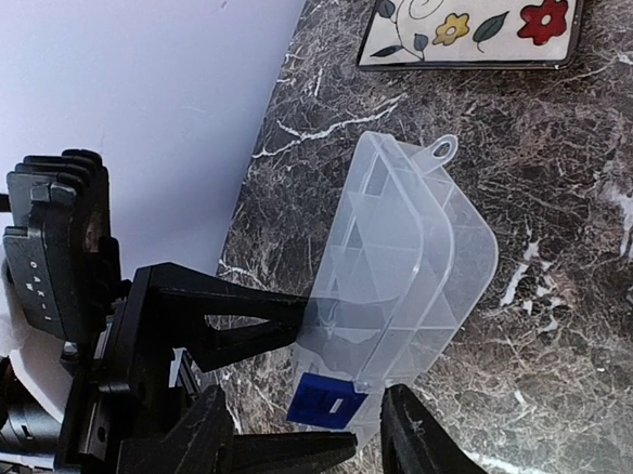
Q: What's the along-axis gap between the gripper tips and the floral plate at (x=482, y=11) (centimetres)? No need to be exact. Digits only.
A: 20
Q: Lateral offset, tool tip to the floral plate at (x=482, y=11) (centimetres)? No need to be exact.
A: 13 right
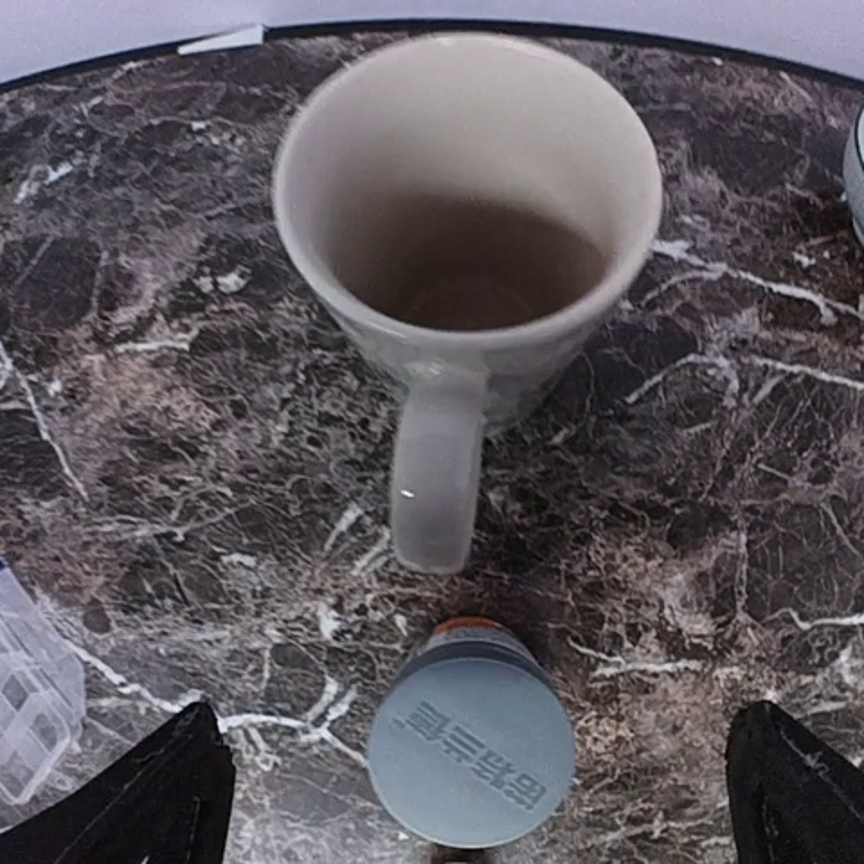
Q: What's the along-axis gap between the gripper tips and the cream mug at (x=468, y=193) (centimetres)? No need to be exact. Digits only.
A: 15
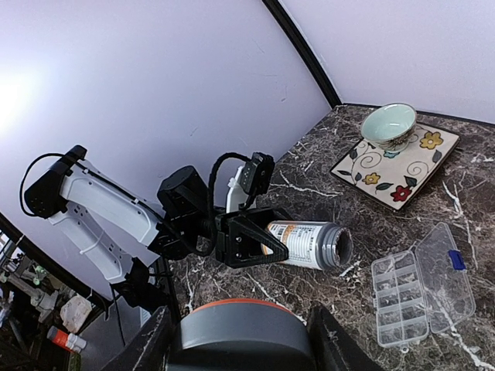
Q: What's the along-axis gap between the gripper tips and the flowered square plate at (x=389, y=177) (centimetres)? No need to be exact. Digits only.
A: 34
